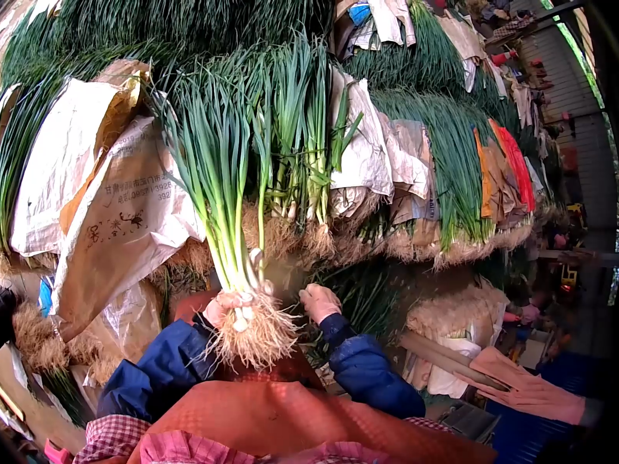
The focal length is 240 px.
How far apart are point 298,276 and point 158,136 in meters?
0.870

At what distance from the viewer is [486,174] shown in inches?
33.85

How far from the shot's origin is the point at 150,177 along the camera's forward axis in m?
0.509

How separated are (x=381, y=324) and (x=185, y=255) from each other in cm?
134.1

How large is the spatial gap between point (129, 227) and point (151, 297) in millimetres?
656

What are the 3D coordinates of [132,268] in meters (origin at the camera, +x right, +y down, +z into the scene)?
(-0.422, 0.096, 0.452)

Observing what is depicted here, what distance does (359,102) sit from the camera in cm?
71.8

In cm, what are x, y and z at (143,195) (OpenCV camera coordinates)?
(-41.8, -8.7, 49.0)

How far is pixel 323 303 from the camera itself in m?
0.471

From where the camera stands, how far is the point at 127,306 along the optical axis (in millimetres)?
870

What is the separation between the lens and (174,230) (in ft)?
1.657

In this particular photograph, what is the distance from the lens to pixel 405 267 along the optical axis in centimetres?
155.1

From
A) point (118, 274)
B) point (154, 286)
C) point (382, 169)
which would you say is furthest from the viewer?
point (154, 286)

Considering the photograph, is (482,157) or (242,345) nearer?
(242,345)

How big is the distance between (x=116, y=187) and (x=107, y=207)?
4.9cm

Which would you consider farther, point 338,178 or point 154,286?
point 154,286

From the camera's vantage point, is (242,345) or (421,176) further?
(421,176)

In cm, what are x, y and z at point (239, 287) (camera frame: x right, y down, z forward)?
(-10.6, 8.6, 34.5)

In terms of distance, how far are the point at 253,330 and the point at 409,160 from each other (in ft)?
2.446

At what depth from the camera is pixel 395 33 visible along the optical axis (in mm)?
1037

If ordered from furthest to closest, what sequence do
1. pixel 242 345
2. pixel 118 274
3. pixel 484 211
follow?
pixel 484 211 > pixel 118 274 > pixel 242 345

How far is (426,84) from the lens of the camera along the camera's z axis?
3.984 feet

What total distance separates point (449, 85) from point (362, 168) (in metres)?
1.515
